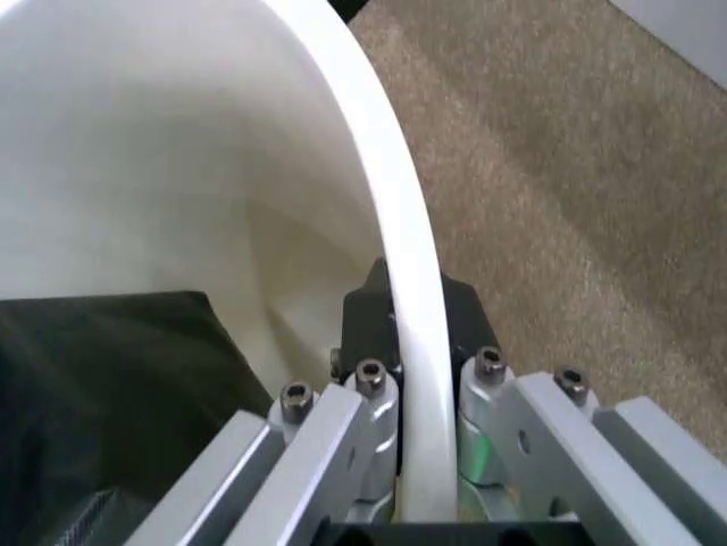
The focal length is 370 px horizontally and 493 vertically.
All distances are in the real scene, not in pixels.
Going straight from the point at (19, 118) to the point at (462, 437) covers 21 cm.
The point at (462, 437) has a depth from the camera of 9 cm.
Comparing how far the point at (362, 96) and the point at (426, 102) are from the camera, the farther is the point at (426, 102).
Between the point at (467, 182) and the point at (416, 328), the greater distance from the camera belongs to the point at (467, 182).
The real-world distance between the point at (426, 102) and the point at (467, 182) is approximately 9 cm.
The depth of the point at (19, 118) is 17 cm.
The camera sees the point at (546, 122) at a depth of 36 cm.
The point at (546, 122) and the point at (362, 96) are 32 cm apart.
